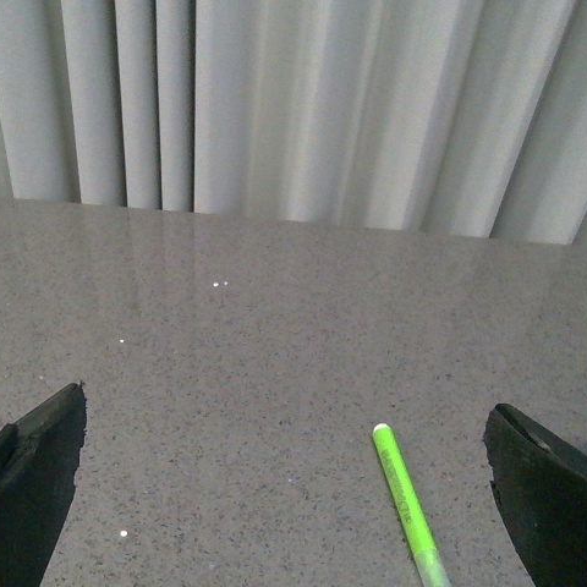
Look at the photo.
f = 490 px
Checking: how far is the green marker from my camera right now? I need it in millimetres. Roughly is fine. Reply in plain English. The green marker lies at roughly 313mm from the camera.
Wrist camera view: which way, up or down, to aim the gripper at the green marker? Reply in plain English. To be aimed dead at the green marker, I should move in my camera view down.
can u tell if the green marker is left or right of gripper
Reply in plain English. From the hand's current position, the green marker is to the right.
